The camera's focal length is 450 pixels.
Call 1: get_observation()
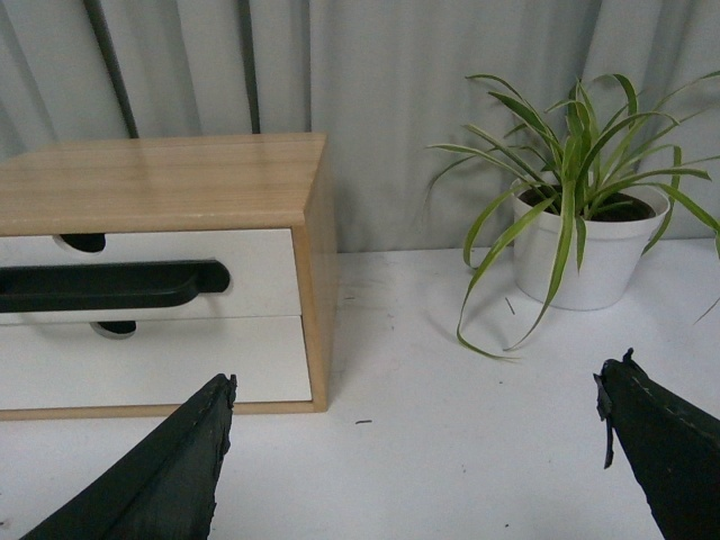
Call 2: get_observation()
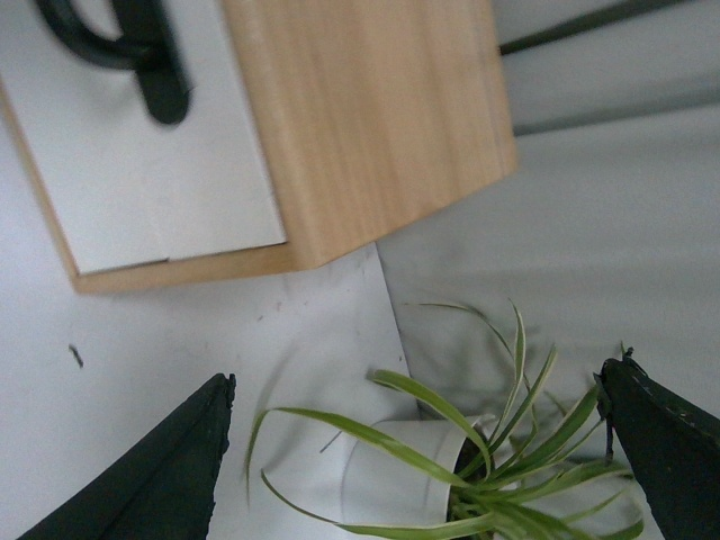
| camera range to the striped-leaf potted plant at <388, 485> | 43.1 centimetres. |
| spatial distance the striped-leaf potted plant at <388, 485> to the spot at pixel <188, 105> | 38.8 centimetres. |
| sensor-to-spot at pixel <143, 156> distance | 19.1 centimetres. |
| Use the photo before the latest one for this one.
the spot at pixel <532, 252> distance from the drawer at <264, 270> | 35.9 centimetres. |
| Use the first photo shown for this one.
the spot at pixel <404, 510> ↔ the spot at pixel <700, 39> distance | 61.9 centimetres. |
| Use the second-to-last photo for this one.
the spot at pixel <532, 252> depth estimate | 55.9 centimetres. |
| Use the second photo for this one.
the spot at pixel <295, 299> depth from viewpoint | 44.3 centimetres. |
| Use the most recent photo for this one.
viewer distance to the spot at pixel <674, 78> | 31.0 centimetres. |
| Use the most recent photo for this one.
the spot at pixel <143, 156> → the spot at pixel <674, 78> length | 34.5 centimetres. |
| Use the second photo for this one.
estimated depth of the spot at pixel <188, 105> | 16.3 centimetres. |
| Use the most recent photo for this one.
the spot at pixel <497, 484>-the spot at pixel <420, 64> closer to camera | The spot at pixel <420, 64>. |
